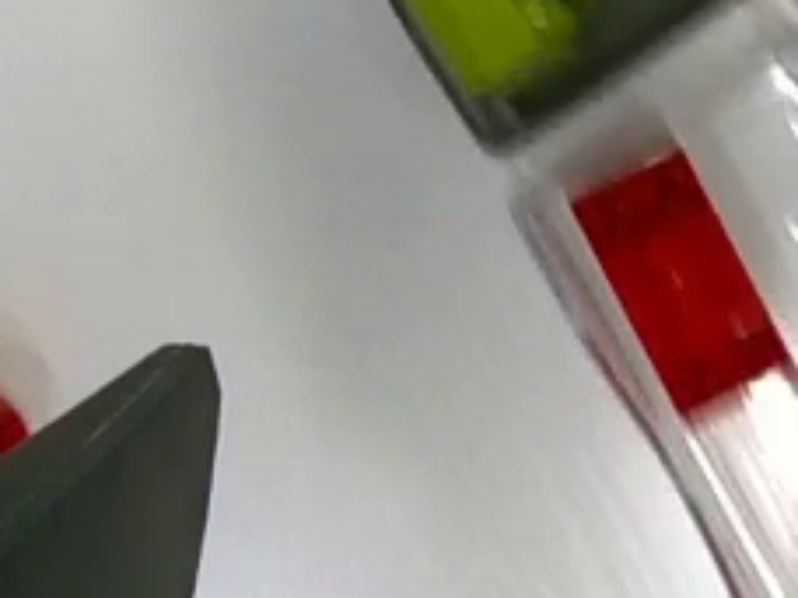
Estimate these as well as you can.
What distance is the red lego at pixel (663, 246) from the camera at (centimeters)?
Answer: 33.5
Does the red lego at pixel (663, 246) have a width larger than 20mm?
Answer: yes
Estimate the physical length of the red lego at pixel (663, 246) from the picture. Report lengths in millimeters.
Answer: 59
